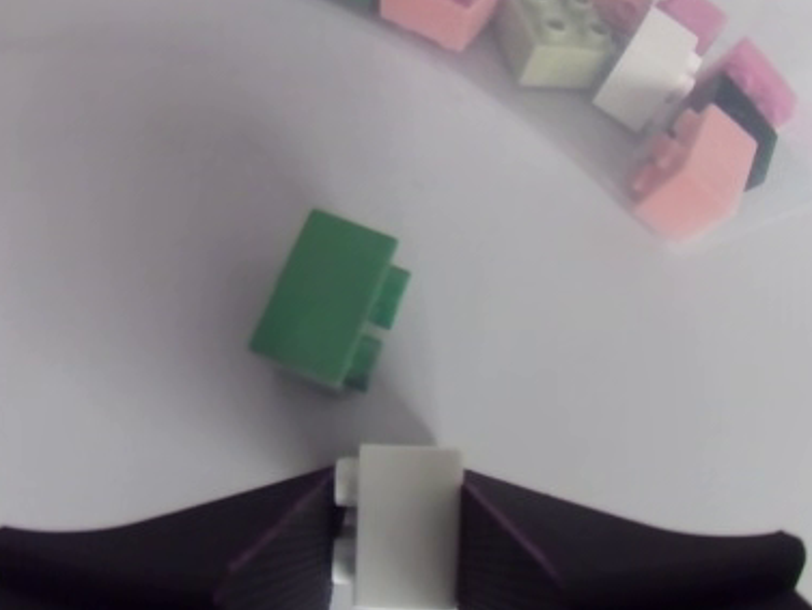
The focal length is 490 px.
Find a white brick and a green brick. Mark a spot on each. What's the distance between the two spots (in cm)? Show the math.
White brick: at (406, 522), depth ≈ 8.8 cm
Green brick: at (330, 302), depth ≈ 9.1 cm
Offset across the image ≈ 4.3 cm
Depth offset = 9.1 - 8.8 = 0.3 cm
Distance = sqrt(offset across the image^2 + depth offset^2) = sqrt(4.3^2 + 0.3^2) = 4.3 cm
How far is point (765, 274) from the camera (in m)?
0.140
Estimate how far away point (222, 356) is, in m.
0.118
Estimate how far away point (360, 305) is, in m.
0.091
